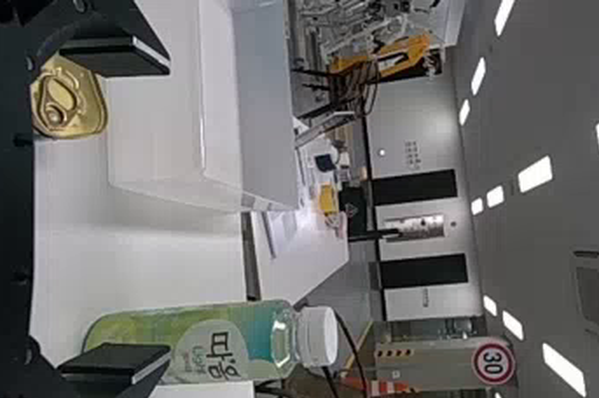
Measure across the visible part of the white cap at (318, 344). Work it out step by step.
True size ≈ 4.0 cm
Endpoints: (318, 306), (318, 367)
Apparent size = 367 − 306 = 61 px
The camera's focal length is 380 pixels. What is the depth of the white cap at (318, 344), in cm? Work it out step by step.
Distance from the camera = focal length × true size ÷ apparent size = 380 × 4.0 ÷ 61 = 24.9 cm
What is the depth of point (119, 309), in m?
0.310
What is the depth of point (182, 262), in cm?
40.5
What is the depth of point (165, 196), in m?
0.377
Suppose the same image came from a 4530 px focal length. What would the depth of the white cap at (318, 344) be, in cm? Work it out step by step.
Distance from the camera = focal length × true size ÷ apparent size = 4530 × 4.0 ÷ 61 = 297.0 cm
